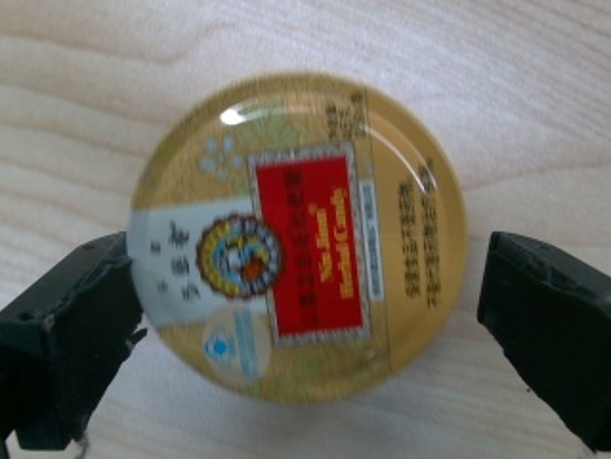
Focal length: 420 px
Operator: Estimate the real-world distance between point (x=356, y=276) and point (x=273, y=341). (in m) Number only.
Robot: 0.022
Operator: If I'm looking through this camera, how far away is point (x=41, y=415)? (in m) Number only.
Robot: 0.060
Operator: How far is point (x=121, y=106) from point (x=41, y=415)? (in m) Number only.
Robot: 0.070
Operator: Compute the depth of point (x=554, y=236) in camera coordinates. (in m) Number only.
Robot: 0.110
